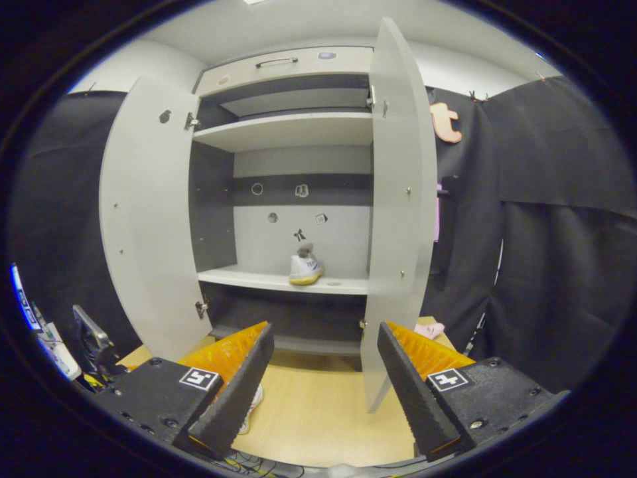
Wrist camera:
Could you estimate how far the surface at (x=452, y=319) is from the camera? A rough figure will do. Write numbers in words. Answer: Ninety-four centimetres.
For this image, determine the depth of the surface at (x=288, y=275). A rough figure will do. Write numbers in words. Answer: Sixty-one centimetres.
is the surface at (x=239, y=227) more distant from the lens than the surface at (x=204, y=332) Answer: Yes.
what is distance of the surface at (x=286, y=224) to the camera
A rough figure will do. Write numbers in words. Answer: Seventy-four centimetres.
